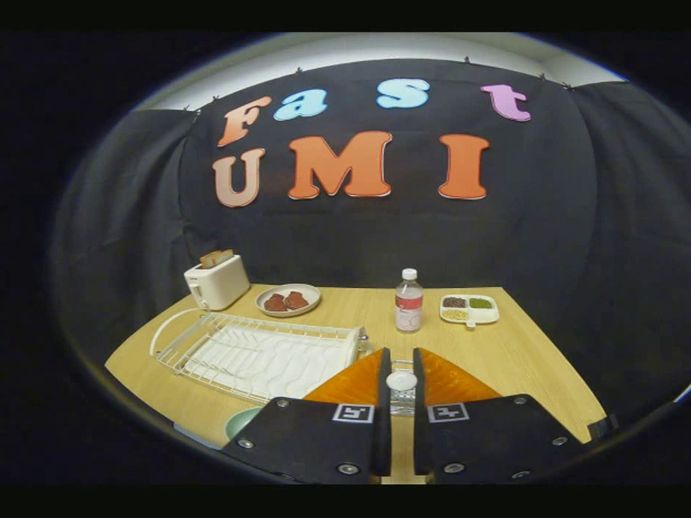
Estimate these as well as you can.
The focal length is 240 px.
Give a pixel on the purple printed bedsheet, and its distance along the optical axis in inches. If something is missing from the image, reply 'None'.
None
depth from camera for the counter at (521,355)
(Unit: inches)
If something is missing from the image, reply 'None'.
14.2 inches
